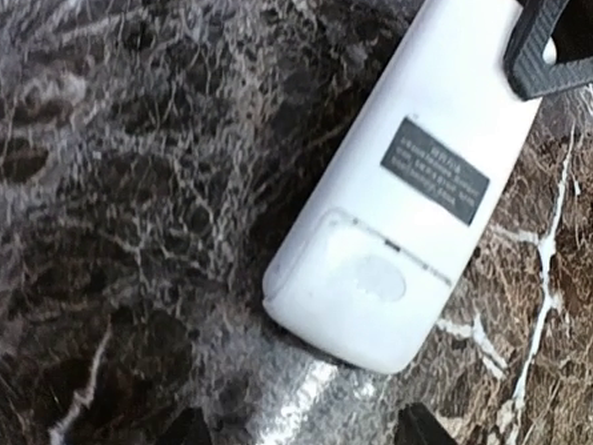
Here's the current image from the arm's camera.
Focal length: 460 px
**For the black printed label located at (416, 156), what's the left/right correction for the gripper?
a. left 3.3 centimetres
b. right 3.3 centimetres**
b.

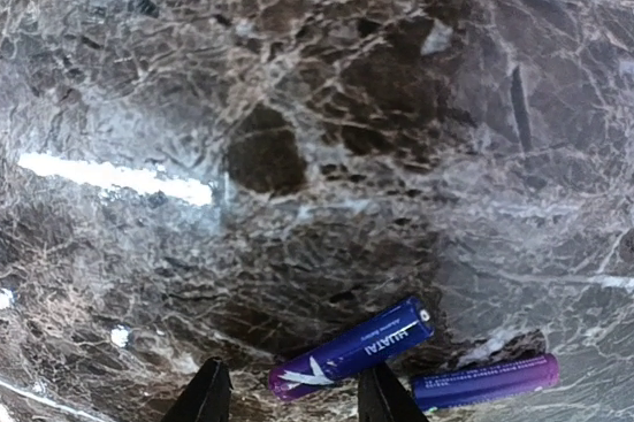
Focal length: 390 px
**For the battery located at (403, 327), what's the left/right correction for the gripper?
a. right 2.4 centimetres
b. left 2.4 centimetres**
a.

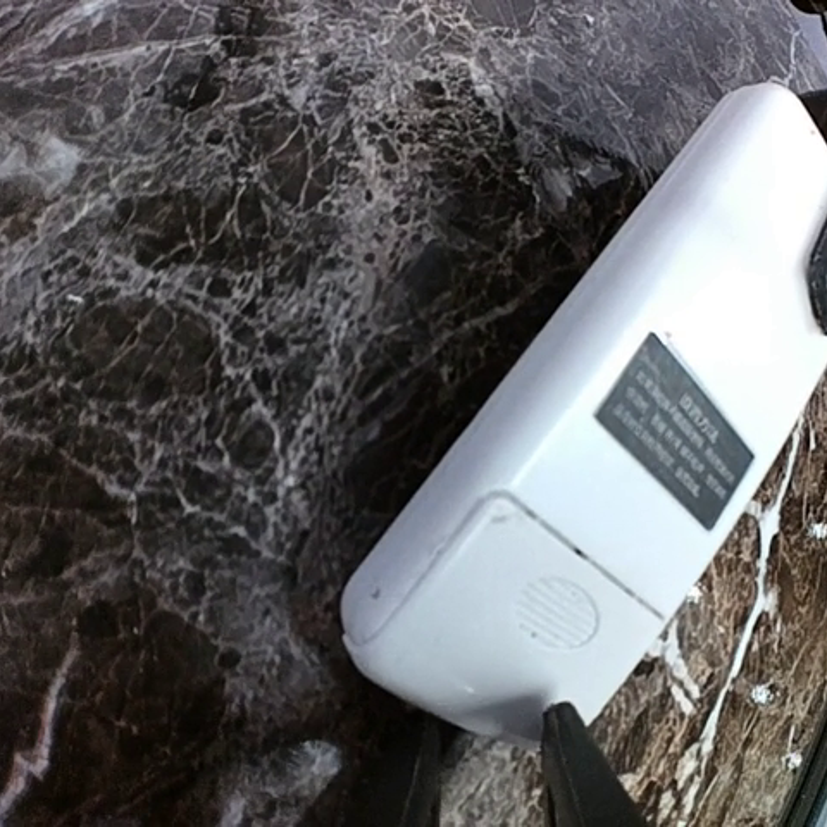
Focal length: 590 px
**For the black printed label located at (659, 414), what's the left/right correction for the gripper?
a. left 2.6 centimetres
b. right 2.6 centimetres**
b.

